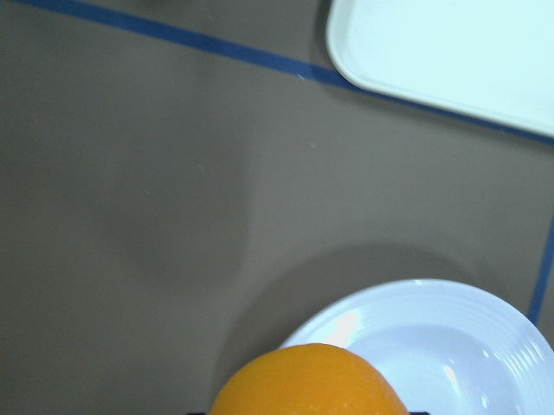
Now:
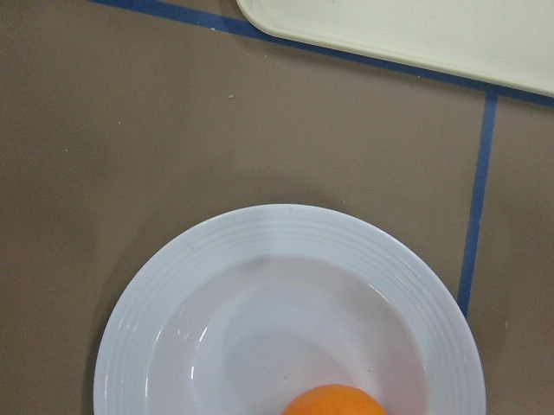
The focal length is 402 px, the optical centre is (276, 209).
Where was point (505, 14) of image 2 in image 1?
out of view
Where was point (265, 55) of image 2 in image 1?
[350, 106]
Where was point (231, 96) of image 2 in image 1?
[312, 146]
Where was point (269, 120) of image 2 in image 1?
[348, 173]
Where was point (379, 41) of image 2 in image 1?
[468, 98]
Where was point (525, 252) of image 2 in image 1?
out of view
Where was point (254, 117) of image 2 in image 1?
[334, 169]
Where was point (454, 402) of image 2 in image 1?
out of view
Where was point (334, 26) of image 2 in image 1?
[424, 79]
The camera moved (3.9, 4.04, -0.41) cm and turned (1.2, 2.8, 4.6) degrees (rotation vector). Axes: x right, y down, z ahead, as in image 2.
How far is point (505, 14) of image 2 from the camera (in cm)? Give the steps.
Match in image 1: out of view, so can't triangulate
Estimated depth ≈ 31.2 cm
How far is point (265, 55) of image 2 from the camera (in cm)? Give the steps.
Match in image 1: (350, 106)
Lens distortion: small
Corrected for the turn = (350, 106) rotated by (-1.2, -2.8, -4.6) degrees = (322, 111)
Disparity in x = 322 - 265 = 57 px
Pixels from centre = 322 - 276 = 46 px
Depth = (focal length × move right - pixels from centre × move ahead) / disparity = (402 × 3.9 - 46 × (-0.41)) / 57 = (1567.8 - (-18.86)) / 57 = 1586.66 / 57 = 27.8 cm
